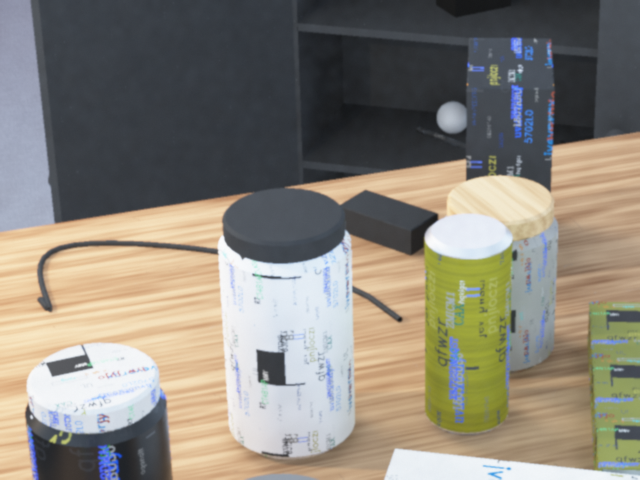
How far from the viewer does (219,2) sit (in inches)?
81.16

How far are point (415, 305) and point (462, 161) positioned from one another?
0.238 meters

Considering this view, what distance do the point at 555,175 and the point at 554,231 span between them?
296 mm

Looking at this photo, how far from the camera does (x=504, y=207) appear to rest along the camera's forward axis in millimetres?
1187

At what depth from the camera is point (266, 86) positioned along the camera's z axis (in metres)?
2.160

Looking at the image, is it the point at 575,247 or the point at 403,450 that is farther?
the point at 575,247

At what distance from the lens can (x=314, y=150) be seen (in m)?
2.267

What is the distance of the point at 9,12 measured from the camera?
3.737 meters

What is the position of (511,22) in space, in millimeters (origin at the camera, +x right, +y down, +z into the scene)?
(222, -252, 2141)

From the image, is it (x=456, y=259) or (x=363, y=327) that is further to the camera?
(x=363, y=327)

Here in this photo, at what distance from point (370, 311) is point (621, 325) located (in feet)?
0.608

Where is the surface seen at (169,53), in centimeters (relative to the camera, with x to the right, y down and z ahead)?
(-16.5, -20.5, 203.1)

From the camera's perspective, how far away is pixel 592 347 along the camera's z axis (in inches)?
46.99

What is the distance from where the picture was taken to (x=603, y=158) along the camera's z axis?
151.1 cm

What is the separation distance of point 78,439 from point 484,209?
13.61 inches

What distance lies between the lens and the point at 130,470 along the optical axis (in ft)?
3.187

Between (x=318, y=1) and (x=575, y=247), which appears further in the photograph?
(x=318, y=1)

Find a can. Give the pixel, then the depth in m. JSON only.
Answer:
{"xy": [467, 323], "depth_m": 1.120}
